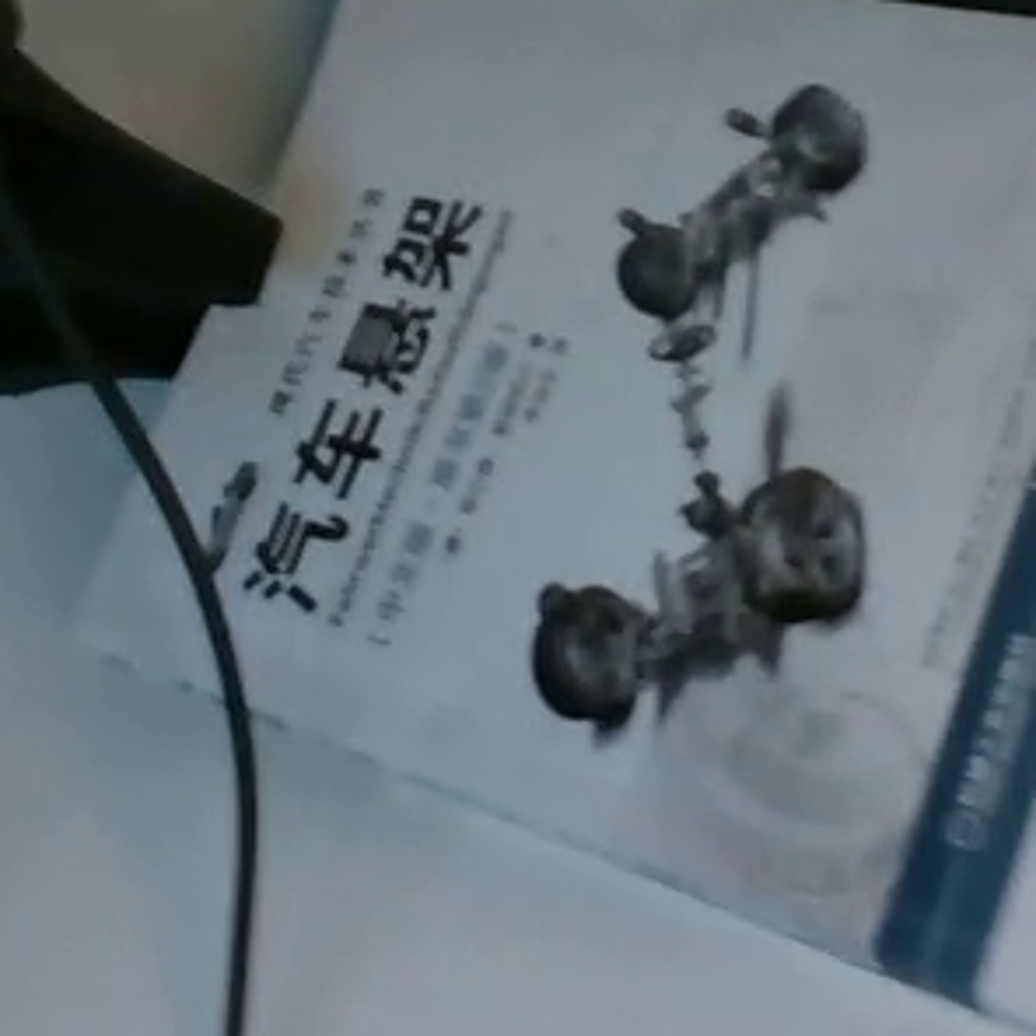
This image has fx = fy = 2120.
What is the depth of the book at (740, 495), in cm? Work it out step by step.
True span ~ 19.3 cm
Edges: (616, 857), (908, 7)
Span in pixels = sqrt((908 - 616)**2 + (857 - 7)**2) = 899 px
Distance from the camera = focal length * true span / span in pixels = 2120 * 19.3 / 899 = 45.5 cm
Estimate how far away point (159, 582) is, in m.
0.506
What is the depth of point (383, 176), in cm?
51.5
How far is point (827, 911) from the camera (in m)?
0.401
